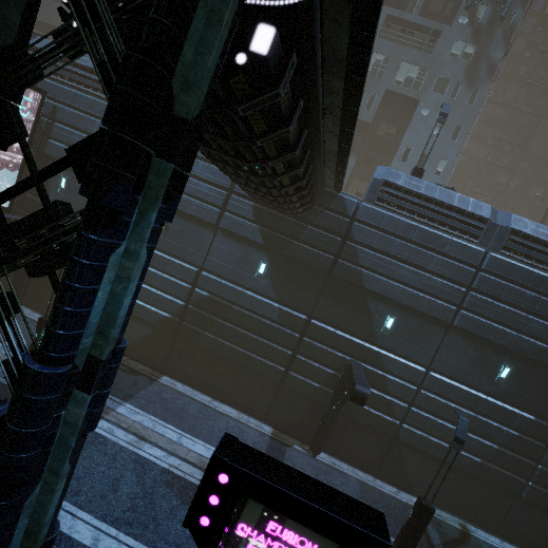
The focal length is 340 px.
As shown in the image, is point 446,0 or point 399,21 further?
point 446,0

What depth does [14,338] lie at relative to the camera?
3431mm

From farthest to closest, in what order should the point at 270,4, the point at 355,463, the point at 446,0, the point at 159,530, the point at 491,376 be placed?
the point at 446,0, the point at 355,463, the point at 491,376, the point at 159,530, the point at 270,4

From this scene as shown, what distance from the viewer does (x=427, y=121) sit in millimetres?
28641

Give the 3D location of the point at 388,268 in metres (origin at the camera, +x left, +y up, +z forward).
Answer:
(-5.29, 0.21, 15.70)

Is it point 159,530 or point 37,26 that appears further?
point 37,26

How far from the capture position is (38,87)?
18.1 metres

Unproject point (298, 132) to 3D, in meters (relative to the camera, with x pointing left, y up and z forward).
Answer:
(-0.53, 3.03, 7.41)

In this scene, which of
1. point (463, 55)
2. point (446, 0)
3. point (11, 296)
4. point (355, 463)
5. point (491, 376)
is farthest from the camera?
point (446, 0)

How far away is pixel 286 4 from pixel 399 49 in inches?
1210

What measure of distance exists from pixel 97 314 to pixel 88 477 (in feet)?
30.7

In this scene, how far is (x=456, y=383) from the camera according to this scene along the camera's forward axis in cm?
1543

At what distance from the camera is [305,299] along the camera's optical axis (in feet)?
54.2

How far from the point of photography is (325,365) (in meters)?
16.5

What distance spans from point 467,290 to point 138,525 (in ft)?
50.7

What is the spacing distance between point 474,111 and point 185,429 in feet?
103

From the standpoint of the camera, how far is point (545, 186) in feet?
163

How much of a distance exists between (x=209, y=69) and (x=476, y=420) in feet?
58.1

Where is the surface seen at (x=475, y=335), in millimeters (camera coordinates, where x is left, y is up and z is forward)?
(-9147, -2806, 15249)

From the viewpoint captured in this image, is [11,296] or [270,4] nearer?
[11,296]

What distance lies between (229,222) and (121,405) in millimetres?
9515

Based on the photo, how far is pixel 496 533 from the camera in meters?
15.5

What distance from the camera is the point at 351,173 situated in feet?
108
